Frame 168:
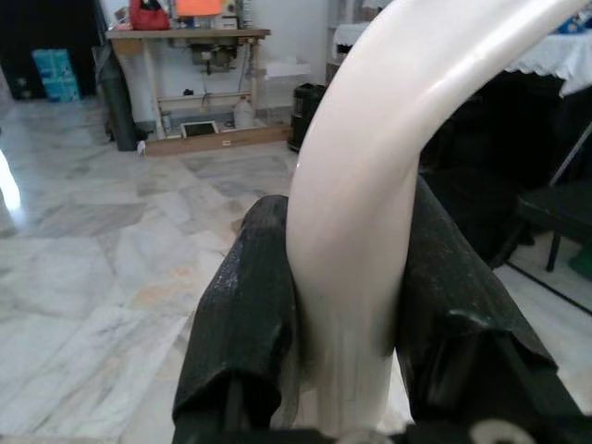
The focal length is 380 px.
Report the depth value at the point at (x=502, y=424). about 79mm
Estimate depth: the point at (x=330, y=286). about 63mm
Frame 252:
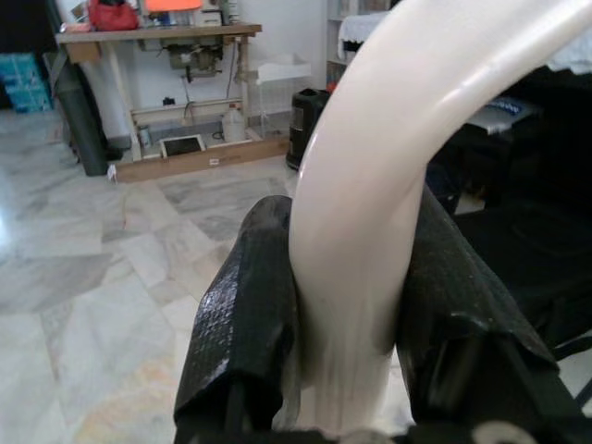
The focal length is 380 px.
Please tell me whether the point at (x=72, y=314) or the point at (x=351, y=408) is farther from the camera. the point at (x=72, y=314)
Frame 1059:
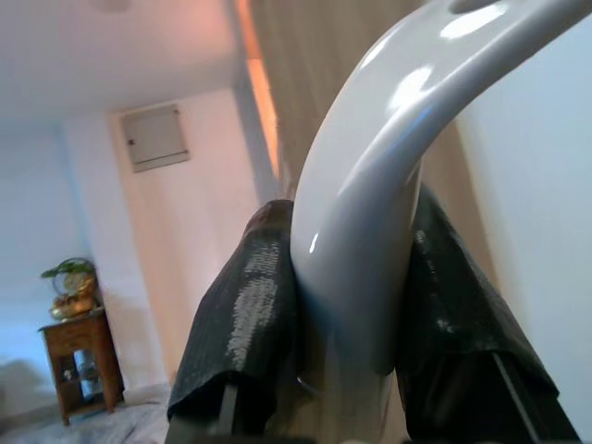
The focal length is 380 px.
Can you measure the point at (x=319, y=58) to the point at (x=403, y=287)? about 992mm
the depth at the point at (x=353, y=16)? about 945mm
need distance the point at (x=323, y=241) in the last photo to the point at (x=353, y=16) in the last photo about 1029mm
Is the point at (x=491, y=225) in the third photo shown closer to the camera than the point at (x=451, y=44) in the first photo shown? no
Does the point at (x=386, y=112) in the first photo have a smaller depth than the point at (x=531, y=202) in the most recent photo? yes
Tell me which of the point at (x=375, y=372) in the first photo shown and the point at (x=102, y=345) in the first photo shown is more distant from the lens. the point at (x=102, y=345) in the first photo shown
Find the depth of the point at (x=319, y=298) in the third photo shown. about 64mm
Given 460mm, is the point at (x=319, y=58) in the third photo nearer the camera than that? no
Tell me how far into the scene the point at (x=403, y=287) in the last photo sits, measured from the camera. about 64mm
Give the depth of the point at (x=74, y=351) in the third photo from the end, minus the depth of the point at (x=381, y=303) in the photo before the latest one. 953mm
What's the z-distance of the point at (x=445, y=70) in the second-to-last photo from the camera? about 76mm
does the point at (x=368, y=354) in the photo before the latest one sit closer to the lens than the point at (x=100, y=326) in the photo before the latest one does yes
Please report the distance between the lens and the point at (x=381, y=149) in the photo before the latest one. about 80mm
